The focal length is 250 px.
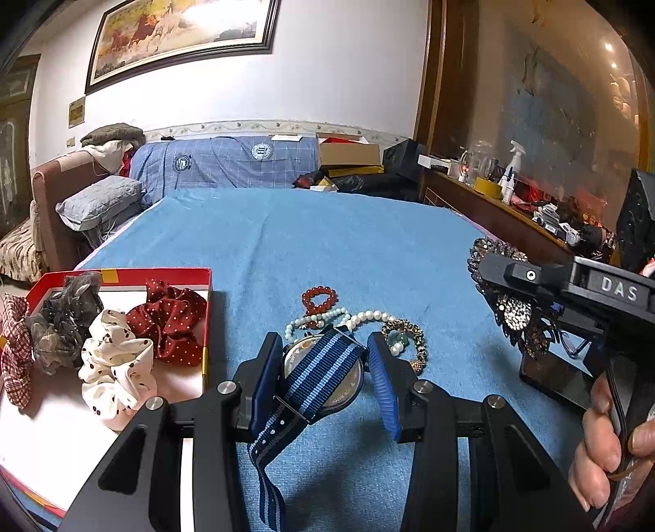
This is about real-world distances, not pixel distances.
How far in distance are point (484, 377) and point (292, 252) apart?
300 mm

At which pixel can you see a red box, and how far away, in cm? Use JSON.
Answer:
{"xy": [164, 273], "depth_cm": 24.0}

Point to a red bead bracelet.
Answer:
(320, 300)

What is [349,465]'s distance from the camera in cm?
13.4

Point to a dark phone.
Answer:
(553, 383)

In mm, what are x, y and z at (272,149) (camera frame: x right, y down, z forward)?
(-348, -807, 1482)

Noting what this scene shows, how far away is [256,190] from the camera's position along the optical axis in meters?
0.623

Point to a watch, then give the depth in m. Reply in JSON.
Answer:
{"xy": [324, 375], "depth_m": 0.101}

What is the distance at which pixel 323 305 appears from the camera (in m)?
0.272

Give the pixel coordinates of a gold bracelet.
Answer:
(412, 330)

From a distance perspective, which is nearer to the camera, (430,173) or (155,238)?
(155,238)

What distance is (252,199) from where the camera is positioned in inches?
21.84

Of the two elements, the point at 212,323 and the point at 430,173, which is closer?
the point at 212,323

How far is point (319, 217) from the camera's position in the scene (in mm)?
504

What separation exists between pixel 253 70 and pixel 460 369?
6.728 ft

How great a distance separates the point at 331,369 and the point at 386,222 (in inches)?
18.57

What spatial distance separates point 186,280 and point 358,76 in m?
1.910

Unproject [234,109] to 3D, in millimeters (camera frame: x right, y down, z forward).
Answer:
(-675, -1220, 1499)

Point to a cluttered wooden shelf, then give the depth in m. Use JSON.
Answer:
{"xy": [491, 201], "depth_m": 0.690}

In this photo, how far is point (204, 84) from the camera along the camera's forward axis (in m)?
1.342

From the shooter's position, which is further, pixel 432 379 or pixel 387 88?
pixel 387 88

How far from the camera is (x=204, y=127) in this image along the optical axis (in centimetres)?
153.3

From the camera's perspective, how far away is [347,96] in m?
1.513
